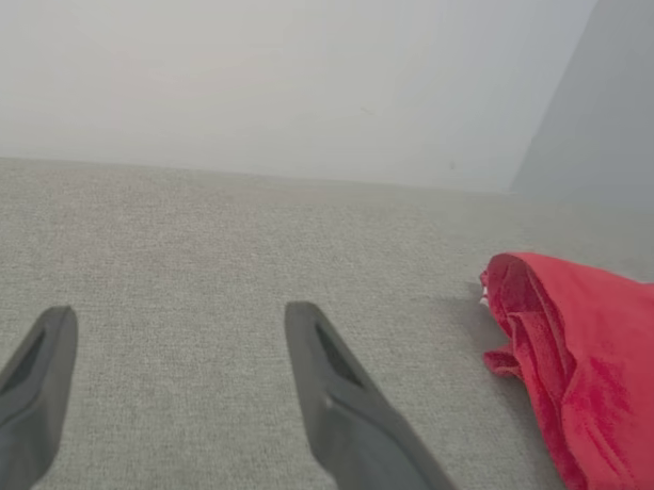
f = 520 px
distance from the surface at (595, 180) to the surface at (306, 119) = 47 centimeters
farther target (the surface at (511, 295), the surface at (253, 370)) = the surface at (511, 295)
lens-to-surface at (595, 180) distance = 91 centimeters
